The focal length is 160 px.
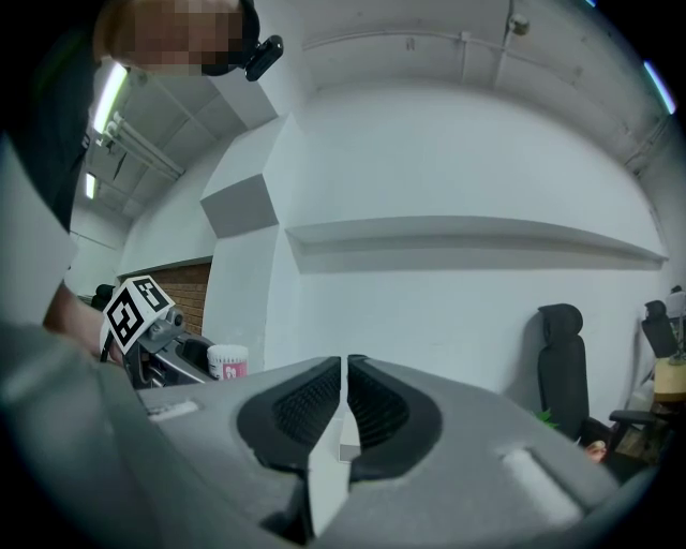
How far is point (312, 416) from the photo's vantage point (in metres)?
0.073

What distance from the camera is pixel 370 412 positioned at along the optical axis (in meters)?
0.075

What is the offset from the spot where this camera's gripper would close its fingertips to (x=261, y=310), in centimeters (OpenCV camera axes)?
(-28.7, 7.6, 42.3)

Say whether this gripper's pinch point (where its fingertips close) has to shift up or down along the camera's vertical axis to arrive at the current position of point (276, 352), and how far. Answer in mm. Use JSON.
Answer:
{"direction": "down", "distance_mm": 239}

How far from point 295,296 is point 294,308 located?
0.174 feet

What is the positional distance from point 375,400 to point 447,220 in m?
0.631

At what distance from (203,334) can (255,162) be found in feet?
2.621

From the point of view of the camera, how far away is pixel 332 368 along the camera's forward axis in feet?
0.310

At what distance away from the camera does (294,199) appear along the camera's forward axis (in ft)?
2.147

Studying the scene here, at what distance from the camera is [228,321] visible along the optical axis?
55.8 cm

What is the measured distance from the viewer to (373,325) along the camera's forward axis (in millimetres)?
615

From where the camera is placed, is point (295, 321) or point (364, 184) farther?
point (295, 321)

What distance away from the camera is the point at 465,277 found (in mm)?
571

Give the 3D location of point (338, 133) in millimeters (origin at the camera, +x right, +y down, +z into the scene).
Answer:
(-32, -777, 726)

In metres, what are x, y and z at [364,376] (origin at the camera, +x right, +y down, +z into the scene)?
(0.012, 0.058, 0.081)

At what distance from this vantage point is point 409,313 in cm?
59.4

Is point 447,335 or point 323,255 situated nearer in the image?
point 447,335

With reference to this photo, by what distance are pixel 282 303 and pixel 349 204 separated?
0.467 metres

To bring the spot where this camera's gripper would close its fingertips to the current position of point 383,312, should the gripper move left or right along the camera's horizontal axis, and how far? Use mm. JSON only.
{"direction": "right", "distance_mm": 162}

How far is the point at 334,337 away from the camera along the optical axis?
638mm

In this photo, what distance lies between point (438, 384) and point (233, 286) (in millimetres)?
734

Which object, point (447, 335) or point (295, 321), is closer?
point (447, 335)

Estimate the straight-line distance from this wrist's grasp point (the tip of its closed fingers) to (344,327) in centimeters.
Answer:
55.7

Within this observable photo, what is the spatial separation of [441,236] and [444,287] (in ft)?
0.740

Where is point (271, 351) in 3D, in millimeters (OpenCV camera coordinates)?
(-260, 277, 521)
